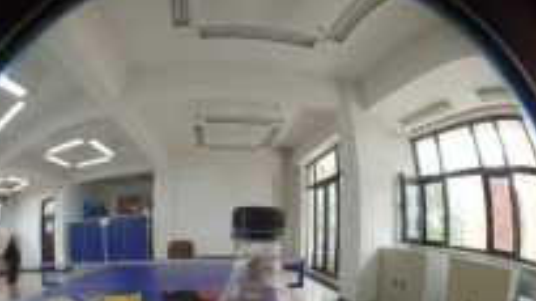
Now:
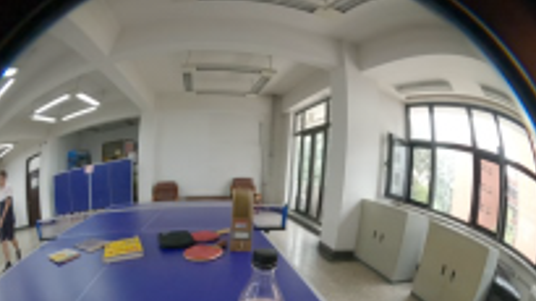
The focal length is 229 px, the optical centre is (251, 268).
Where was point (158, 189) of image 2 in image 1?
[173, 248]
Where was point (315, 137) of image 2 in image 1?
[327, 190]
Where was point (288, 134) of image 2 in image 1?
[301, 189]
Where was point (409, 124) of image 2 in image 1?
[417, 160]
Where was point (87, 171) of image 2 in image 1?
[103, 223]
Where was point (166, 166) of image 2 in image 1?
[181, 224]
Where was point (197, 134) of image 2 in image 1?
[211, 192]
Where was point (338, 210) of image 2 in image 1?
[356, 263]
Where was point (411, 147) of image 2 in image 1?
[422, 185]
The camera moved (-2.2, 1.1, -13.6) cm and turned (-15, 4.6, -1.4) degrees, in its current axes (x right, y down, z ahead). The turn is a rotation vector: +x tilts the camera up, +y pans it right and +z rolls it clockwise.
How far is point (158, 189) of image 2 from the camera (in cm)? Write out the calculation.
Match in image 1: (173, 248)
Lens distortion: too large to triangulate
Depth by eye: about 540.1 cm
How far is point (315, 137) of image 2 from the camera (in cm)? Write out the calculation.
Match in image 1: (327, 190)
Lens distortion: too large to triangulate
Depth by eye: about 450.6 cm
